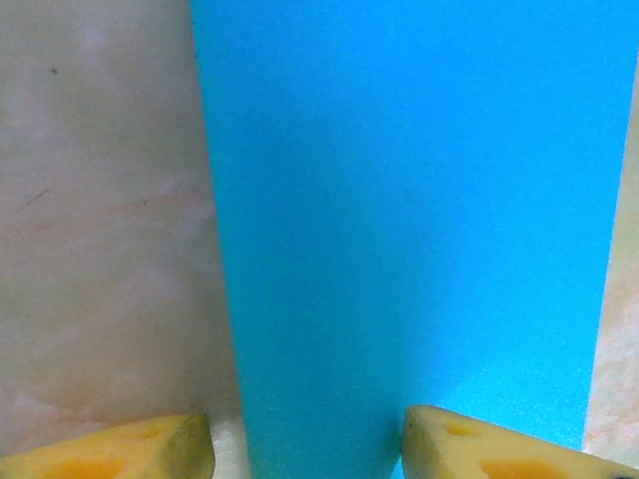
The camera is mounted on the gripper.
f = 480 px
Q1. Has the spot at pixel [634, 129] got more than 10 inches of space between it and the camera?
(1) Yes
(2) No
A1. (2)

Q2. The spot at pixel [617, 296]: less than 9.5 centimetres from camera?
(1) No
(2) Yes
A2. (1)

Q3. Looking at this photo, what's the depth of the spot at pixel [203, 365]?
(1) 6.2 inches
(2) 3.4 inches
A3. (2)

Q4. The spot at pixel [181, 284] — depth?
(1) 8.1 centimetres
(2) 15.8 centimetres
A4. (1)

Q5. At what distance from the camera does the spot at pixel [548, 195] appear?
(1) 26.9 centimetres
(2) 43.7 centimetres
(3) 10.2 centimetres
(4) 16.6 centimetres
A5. (3)

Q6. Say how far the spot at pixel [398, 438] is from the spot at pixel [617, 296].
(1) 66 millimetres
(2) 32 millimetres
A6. (1)

